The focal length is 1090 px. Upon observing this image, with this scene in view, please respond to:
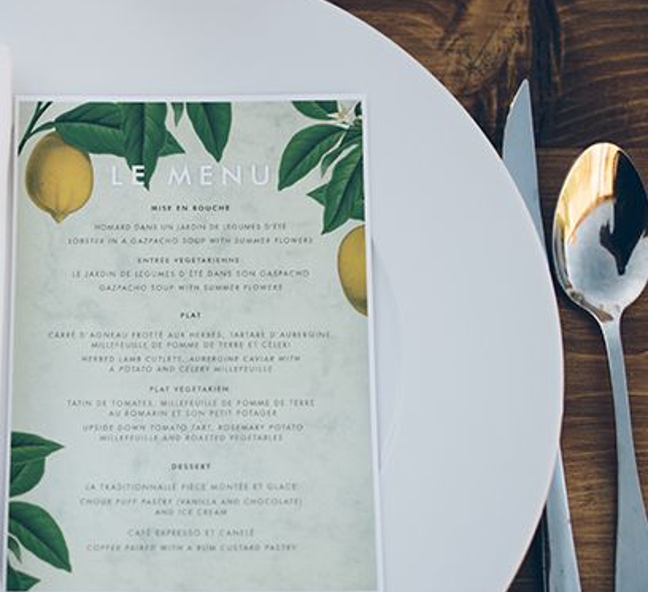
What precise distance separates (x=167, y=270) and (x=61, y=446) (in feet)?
0.32

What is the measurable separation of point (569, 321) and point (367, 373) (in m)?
0.13

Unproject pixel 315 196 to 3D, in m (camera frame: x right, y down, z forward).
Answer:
(0.00, -0.05, 0.55)

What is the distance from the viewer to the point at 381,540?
19.2 inches

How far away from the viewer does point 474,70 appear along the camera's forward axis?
0.62 meters

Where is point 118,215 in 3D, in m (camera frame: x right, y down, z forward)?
(-0.10, -0.04, 0.55)

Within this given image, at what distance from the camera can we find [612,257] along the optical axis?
574mm

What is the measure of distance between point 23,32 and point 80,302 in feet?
0.48

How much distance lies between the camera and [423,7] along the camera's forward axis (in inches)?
24.8

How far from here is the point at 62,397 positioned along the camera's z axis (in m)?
0.52

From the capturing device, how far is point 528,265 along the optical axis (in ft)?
1.71

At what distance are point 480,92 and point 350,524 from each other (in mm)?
261

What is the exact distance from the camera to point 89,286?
532mm

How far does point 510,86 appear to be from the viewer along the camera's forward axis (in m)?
0.61

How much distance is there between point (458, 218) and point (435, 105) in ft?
0.20

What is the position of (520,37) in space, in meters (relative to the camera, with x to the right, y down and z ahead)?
(0.11, -0.15, 0.63)

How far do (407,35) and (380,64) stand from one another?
0.07m

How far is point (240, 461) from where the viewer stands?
507mm
